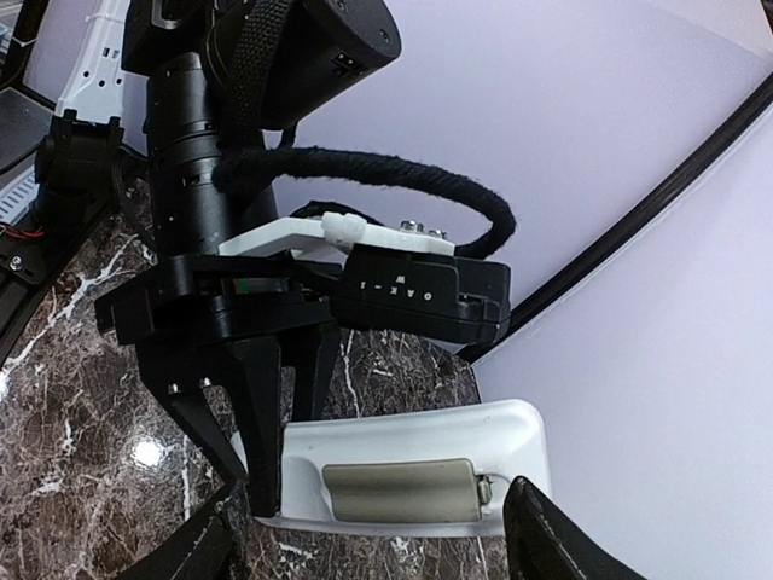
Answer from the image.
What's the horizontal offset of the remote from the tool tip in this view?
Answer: 11 millimeters right
